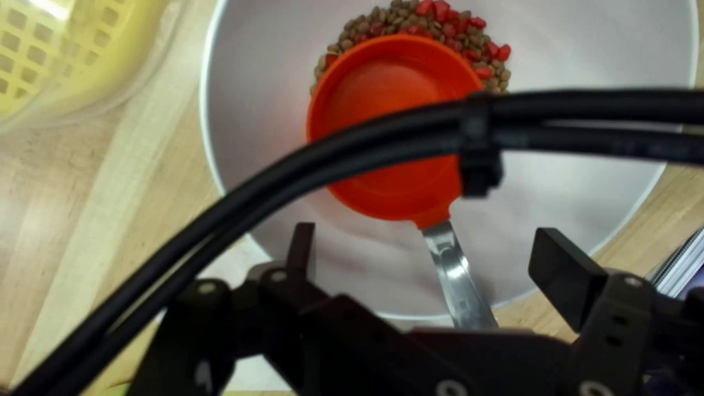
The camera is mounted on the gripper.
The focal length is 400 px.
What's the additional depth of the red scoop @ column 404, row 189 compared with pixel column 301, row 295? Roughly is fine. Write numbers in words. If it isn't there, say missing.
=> Eight centimetres
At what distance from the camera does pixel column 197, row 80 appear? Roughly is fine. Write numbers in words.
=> Twenty-one centimetres
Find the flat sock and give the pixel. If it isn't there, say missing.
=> missing
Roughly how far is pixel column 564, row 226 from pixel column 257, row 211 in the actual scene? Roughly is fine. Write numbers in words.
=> Fifteen centimetres
